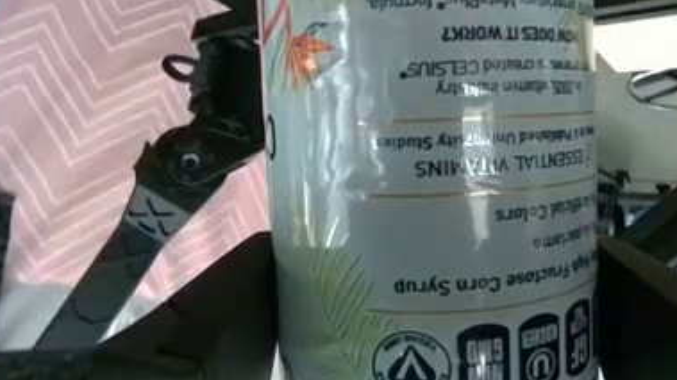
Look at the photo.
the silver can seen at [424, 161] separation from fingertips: 3.7 centimetres
